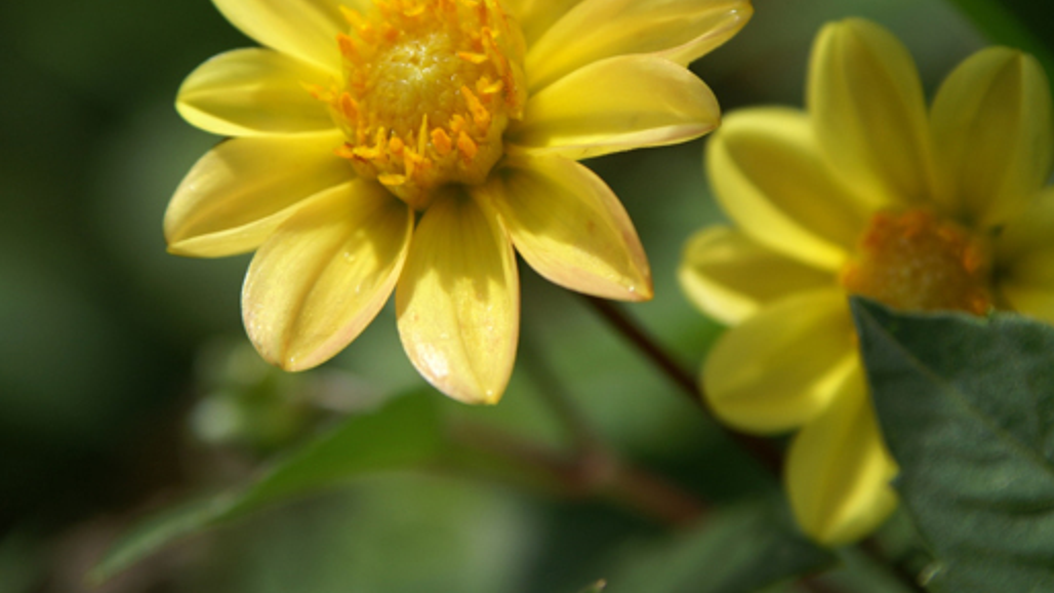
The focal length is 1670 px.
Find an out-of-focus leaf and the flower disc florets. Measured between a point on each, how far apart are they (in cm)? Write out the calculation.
Out-of-focus leaf: pixel (298, 472), depth: about 16.2 cm
Flower disc florets: pixel (427, 89), depth: about 15.1 cm
Offset in the image plane: about 3.9 cm
Depth offset = 16.2 - 15.1 = 1.1 cm
Distance = sqrt(offset in the image plane^2 + depth offset^2) = sqrt(3.9^2 + 1.1^2) = 4.1 cm
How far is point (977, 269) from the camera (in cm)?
15.2
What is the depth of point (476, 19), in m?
0.151
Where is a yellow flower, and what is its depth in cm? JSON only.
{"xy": [439, 89], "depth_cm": 15.1}
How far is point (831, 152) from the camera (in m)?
0.154
